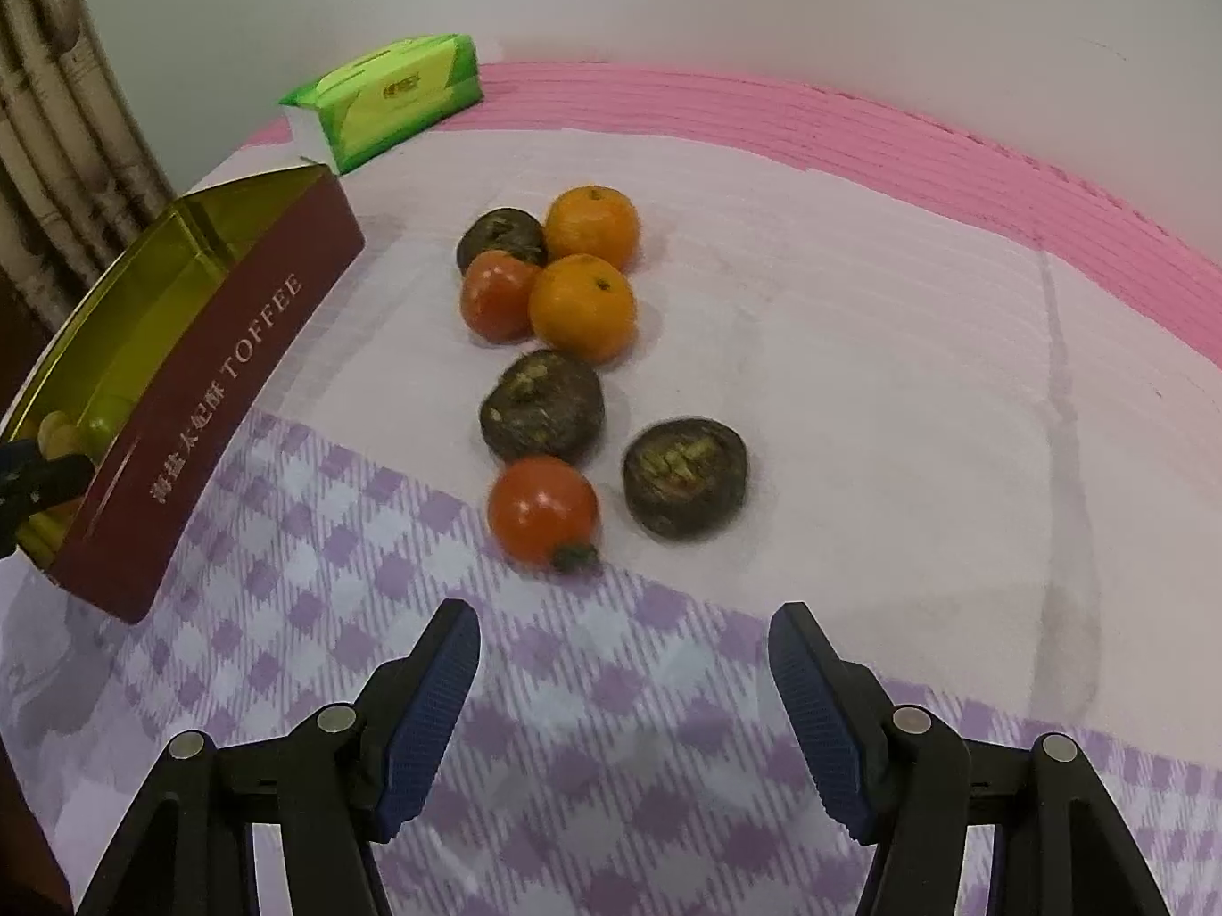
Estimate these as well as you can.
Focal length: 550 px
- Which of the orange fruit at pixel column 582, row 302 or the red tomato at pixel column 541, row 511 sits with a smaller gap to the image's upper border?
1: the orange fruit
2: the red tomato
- 1
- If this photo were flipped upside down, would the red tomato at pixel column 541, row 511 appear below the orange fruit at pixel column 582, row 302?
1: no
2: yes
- 1
